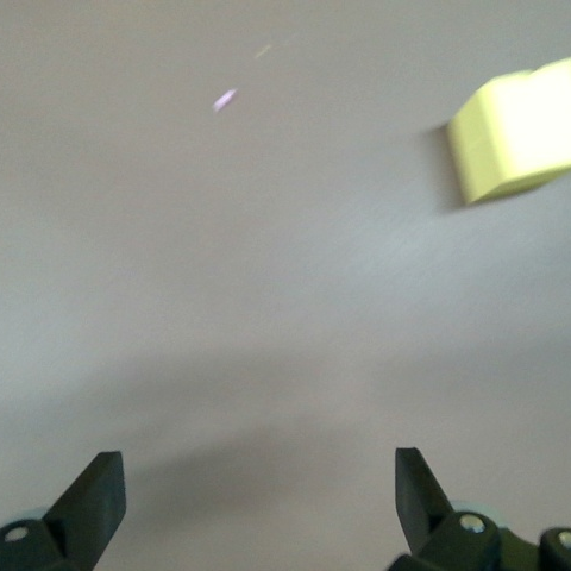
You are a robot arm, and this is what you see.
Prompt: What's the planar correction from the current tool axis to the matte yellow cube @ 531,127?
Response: Move 16 cm to the right and 14 cm up.

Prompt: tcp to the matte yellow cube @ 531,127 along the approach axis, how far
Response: Roughly 14 cm.

